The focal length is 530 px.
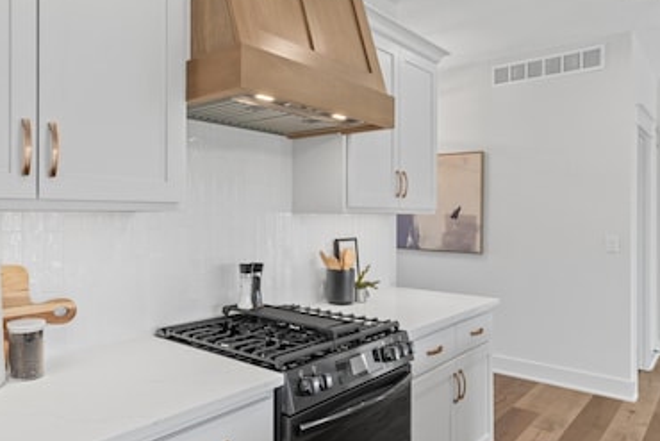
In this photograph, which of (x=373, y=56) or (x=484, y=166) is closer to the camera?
(x=373, y=56)

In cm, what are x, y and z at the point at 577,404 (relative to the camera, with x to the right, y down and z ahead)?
(171, 131, 416)

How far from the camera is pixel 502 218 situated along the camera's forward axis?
4.79 metres

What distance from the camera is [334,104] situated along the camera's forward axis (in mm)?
1886

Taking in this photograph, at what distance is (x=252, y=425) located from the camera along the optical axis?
1.41m

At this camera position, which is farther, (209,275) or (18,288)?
(209,275)

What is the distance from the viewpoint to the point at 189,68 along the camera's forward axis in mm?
1594

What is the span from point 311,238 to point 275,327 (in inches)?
30.7

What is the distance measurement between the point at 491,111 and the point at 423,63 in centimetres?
199

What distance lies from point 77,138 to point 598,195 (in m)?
4.04

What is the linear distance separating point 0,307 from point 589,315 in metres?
4.24

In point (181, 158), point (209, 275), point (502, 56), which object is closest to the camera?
point (181, 158)

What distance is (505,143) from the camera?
4.75 metres

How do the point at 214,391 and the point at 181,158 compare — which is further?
the point at 181,158

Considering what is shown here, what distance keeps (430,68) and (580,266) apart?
7.34 ft

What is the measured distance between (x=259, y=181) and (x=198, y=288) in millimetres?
595

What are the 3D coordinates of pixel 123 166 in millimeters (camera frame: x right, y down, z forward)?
(-578, -150, 1392)

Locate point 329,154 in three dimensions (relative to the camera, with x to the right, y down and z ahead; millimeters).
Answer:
(-18, -309, 2481)

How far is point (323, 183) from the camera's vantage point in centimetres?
250

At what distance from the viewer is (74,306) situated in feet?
5.11

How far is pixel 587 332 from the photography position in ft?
14.5

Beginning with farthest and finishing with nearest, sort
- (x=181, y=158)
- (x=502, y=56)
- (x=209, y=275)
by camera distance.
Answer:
1. (x=502, y=56)
2. (x=209, y=275)
3. (x=181, y=158)

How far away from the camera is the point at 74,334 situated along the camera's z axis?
5.27 feet
